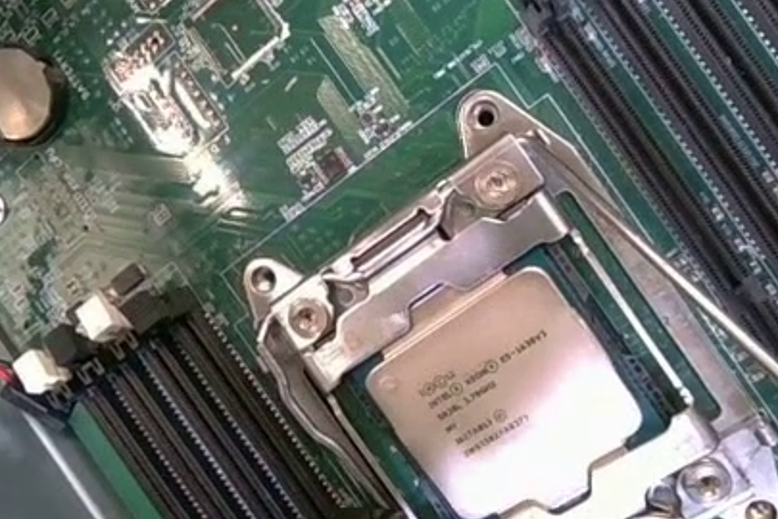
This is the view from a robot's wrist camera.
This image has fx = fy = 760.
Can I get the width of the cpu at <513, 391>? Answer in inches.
1.7 in

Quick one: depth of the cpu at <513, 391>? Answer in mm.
147 mm

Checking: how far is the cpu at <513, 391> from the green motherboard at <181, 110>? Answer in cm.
9.1 cm

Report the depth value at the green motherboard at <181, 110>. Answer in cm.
16.3 cm

